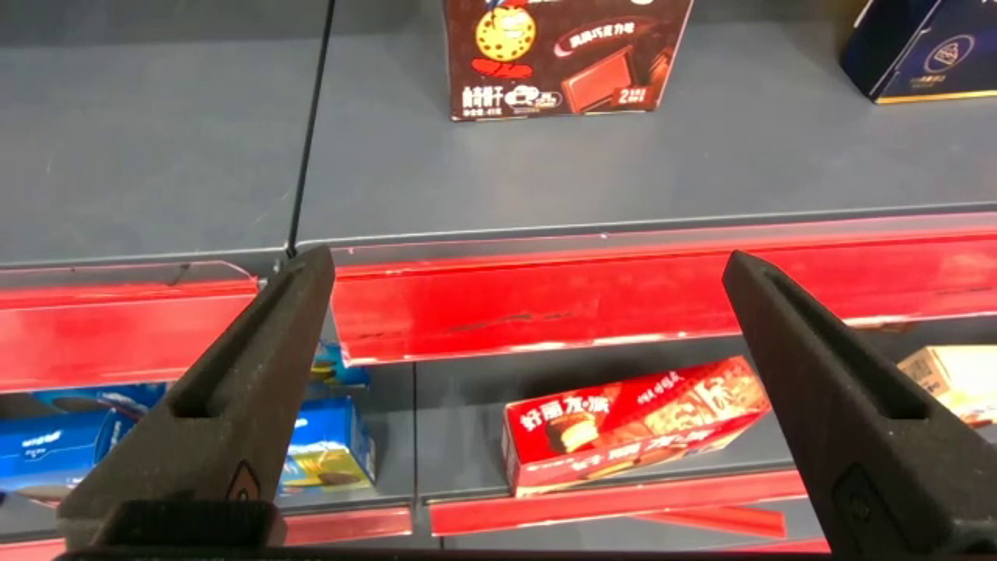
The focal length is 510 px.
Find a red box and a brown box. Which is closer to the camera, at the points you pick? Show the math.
Red box: pixel (639, 421), depth ~ 44.8 cm
Brown box: pixel (569, 56), depth ~ 19.3 cm
Comparison: 19.3 < 44.8
Answer: brown box
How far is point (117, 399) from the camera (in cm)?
43.4
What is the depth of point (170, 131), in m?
0.207
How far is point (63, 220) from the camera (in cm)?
18.2
